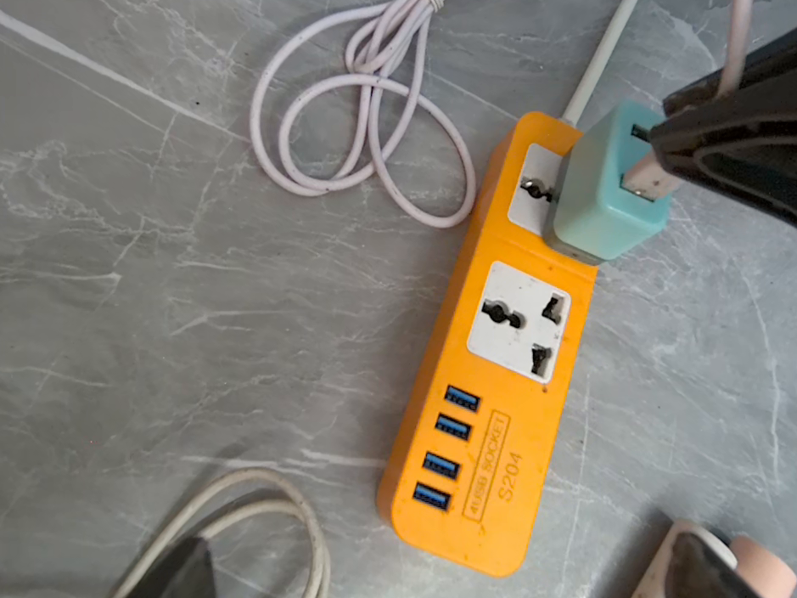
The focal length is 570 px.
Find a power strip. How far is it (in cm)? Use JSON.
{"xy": [464, 476], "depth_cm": 19.2}
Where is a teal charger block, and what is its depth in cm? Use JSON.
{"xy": [606, 218], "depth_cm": 18.8}
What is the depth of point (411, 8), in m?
0.253
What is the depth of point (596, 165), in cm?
19.5
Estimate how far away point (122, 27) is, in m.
0.232
